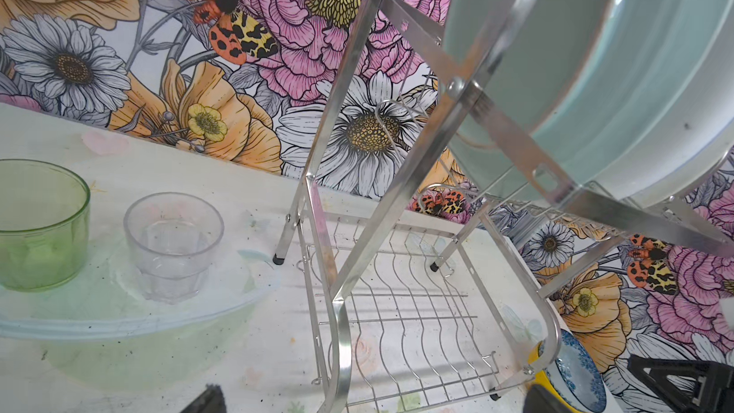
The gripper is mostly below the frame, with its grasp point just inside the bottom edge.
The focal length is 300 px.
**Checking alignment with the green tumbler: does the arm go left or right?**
Left

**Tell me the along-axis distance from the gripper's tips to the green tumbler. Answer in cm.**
20.1 centimetres

